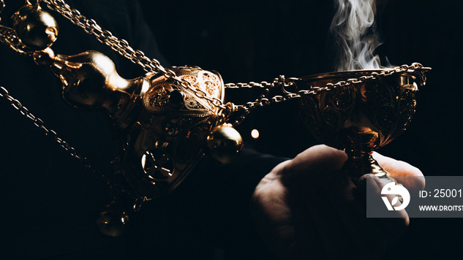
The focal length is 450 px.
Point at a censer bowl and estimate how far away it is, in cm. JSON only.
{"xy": [360, 112], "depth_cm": 34.6}
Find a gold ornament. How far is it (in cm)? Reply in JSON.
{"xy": [224, 143], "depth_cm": 29.8}
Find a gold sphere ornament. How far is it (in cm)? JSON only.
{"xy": [35, 28], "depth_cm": 27.3}
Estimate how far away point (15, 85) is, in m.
0.48
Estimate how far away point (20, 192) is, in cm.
46.1
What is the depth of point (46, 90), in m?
0.51
